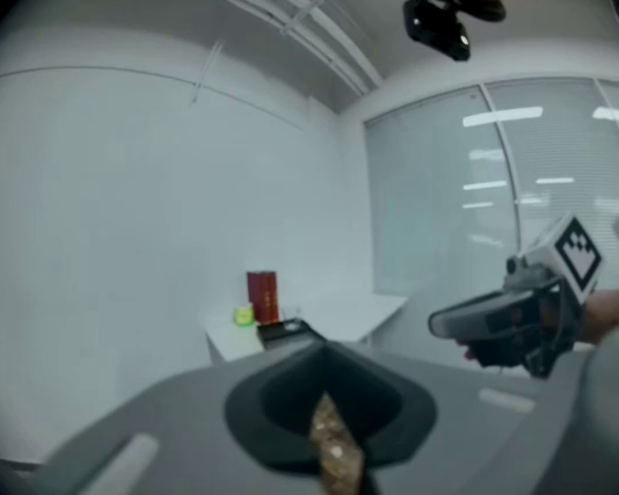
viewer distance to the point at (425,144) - 106.8 cm
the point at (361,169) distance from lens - 148.6 cm
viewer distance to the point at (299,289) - 122.9 cm
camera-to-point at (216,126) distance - 83.8 cm
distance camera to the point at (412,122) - 112.6 cm
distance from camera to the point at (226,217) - 89.7 cm
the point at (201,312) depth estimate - 77.2 cm
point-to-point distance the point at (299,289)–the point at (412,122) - 161.4 cm
